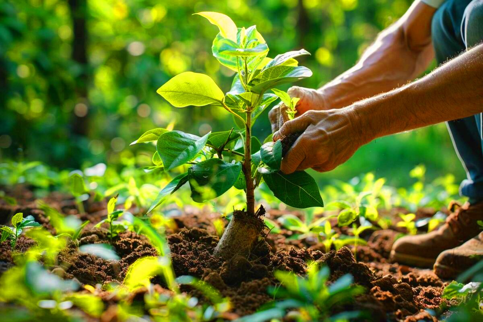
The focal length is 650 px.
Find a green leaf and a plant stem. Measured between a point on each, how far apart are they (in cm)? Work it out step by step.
Green leaf: at (191, 90), depth ≈ 98.5 cm
Plant stem: at (248, 166), depth ≈ 102.9 cm
Difference in the image plane ≈ 14.5 cm
Depth difference = 102.9 - 98.5 = 4.4 cm
Straight-line distance = √(difference in the image plane² + depth difference²) = √(14.5² + 4.4²) = 15.2 cm
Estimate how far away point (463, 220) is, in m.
1.36
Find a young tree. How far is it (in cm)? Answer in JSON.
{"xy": [223, 145], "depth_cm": 104.2}
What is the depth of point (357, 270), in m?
0.98
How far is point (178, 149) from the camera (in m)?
0.97
